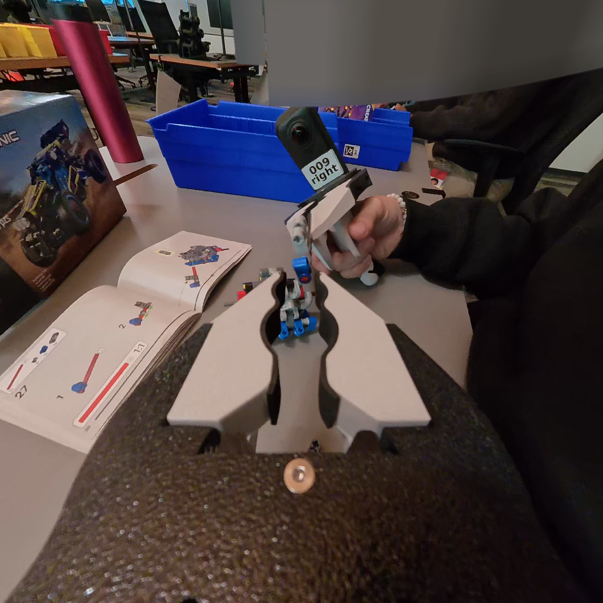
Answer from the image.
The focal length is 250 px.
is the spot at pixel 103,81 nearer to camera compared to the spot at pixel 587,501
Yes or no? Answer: no
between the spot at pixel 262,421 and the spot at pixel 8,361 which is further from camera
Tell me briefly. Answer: The spot at pixel 8,361 is further.
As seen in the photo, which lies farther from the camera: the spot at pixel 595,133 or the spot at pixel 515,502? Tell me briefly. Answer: Probably the spot at pixel 595,133.
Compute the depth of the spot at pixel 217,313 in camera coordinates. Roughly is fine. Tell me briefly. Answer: It's roughly 27 cm from the lens.
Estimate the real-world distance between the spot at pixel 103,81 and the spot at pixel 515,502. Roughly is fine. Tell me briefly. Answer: Around 69 cm, point to point.
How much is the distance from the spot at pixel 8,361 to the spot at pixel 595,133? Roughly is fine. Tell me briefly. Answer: It comes to 452 cm.
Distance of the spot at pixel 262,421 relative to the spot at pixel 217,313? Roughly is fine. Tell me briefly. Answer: Around 21 cm.
